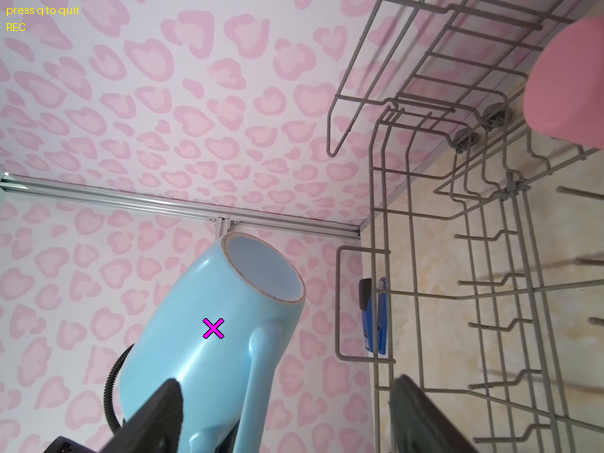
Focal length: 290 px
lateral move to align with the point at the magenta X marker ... Left 3.3 centimeters.
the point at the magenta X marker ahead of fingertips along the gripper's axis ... 4.5 centimeters.
